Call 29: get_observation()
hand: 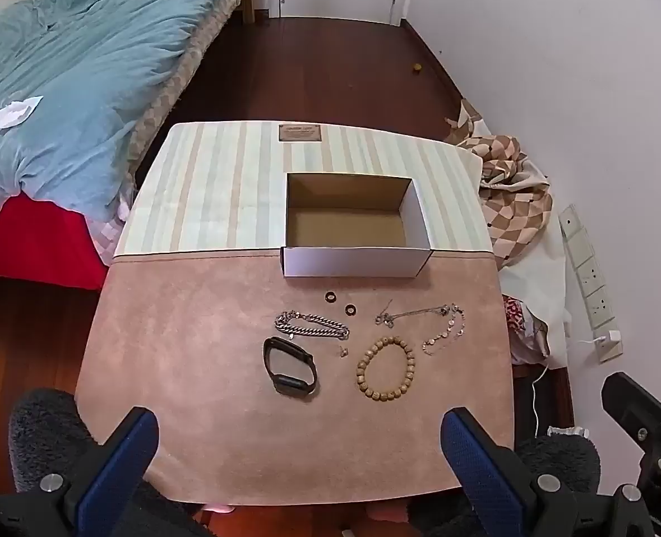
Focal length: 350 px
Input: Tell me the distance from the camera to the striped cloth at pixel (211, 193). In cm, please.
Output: about 50.2cm
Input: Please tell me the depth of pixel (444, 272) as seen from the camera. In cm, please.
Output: about 47.2cm
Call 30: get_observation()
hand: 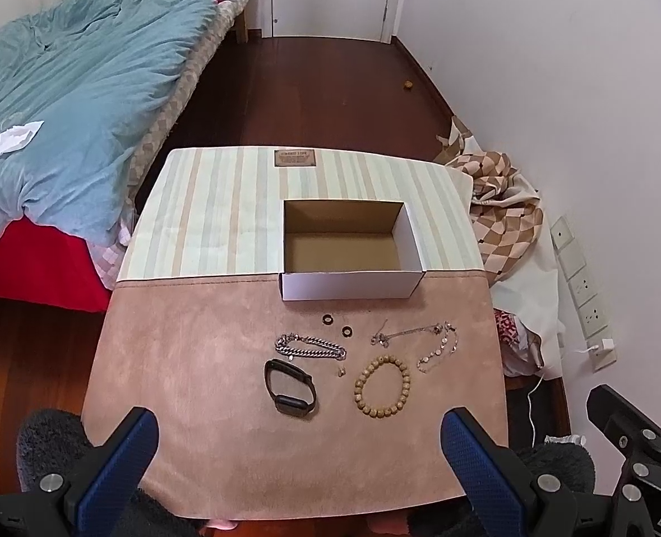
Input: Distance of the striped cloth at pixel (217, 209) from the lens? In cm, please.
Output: about 53.3cm
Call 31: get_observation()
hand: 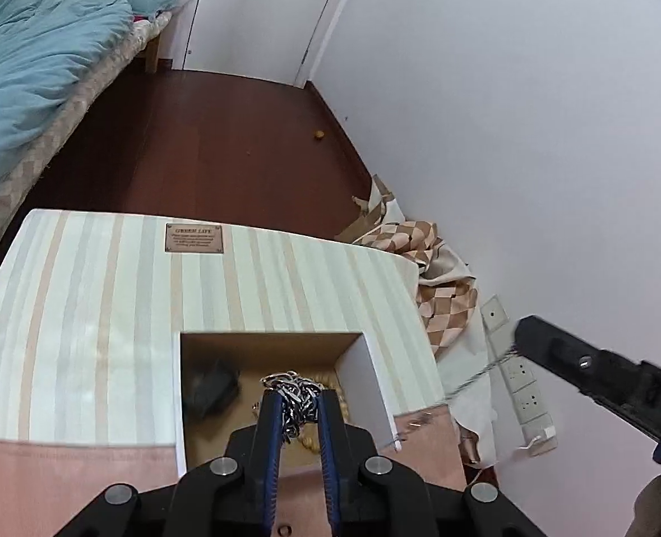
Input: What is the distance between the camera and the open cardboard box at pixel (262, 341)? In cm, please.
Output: about 29.4cm
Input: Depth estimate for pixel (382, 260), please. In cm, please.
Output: about 53.0cm
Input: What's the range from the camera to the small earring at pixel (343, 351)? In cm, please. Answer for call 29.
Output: about 39.5cm
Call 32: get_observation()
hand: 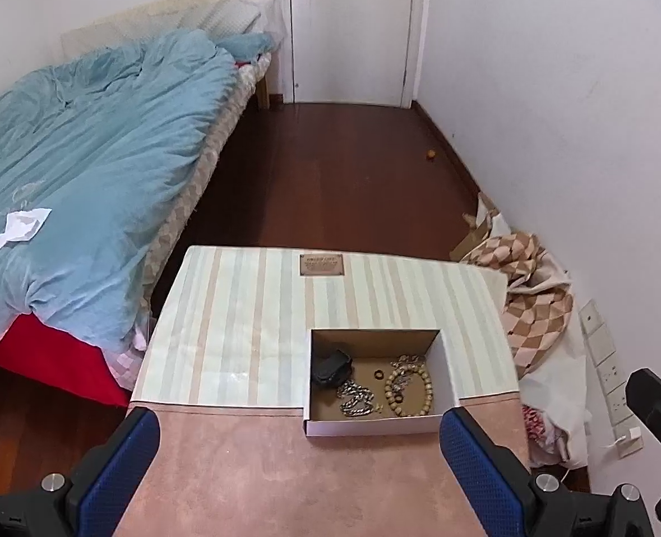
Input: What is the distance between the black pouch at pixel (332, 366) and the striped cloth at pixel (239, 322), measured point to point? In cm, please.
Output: about 17.6cm
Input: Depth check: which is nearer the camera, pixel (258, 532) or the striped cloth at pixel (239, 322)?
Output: pixel (258, 532)
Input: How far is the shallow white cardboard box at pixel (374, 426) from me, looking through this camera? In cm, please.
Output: about 36.3cm
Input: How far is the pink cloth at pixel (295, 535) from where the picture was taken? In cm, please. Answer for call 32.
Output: about 30.5cm
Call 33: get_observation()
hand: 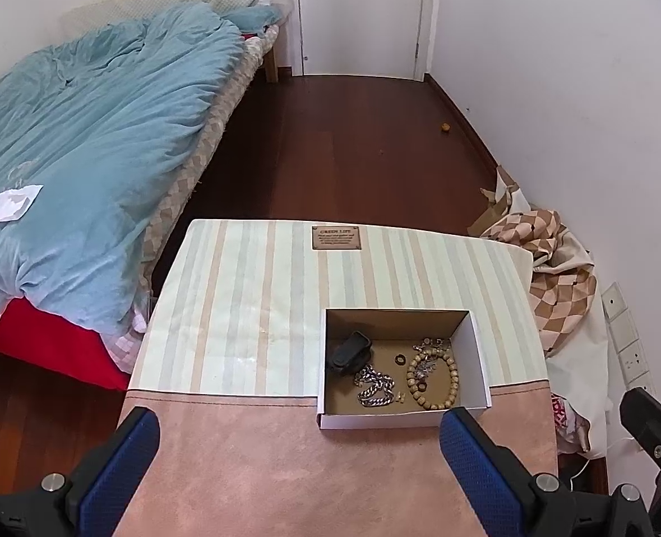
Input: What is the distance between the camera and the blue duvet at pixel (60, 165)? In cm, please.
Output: about 42.6cm
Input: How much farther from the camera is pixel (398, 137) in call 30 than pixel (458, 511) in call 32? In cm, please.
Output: 113.2cm
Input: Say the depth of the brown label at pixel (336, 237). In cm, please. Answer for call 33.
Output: about 54.2cm
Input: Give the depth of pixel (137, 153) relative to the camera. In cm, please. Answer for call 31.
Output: about 116.6cm
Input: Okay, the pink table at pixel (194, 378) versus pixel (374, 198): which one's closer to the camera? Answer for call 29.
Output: the pink table at pixel (194, 378)
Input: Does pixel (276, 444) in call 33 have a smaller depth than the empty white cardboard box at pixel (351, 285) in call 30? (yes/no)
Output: yes
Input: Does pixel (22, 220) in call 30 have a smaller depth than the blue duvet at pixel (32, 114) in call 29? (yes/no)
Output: no
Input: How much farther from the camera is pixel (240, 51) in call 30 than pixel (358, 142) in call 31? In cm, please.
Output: 27.7cm
